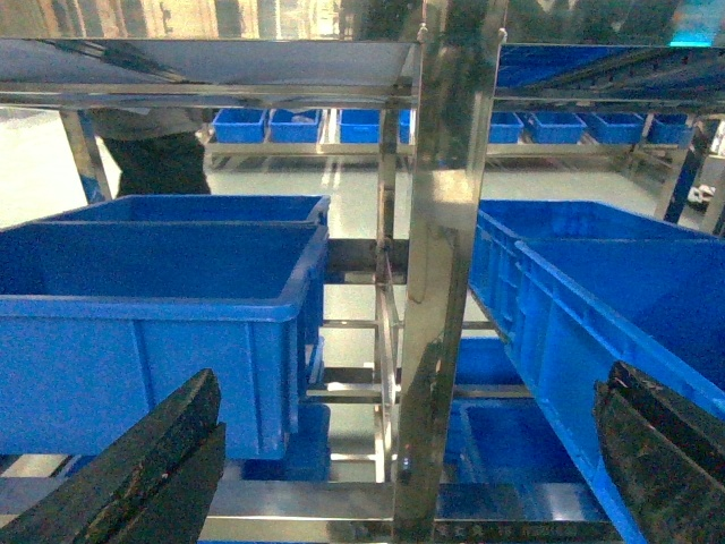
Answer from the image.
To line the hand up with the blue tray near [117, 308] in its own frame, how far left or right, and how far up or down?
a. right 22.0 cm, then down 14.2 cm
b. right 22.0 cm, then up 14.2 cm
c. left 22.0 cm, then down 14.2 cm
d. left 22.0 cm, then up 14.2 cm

c

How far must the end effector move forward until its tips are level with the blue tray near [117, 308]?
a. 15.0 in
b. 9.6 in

b

